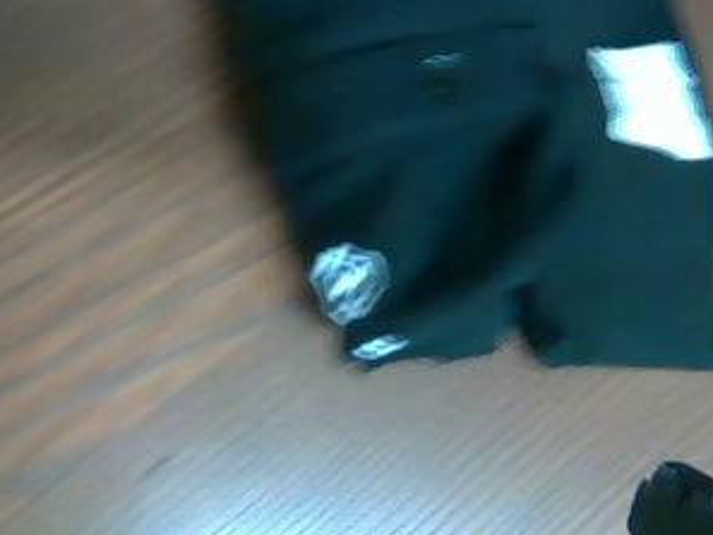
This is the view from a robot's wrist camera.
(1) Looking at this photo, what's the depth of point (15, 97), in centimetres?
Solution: 27.1 cm
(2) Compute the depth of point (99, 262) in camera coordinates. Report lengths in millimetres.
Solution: 274 mm
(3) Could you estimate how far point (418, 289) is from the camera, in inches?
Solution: 9.6 in
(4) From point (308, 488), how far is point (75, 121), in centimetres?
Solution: 15.9 cm
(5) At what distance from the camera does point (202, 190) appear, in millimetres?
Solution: 287 mm
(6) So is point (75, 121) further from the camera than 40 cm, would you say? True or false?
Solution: false
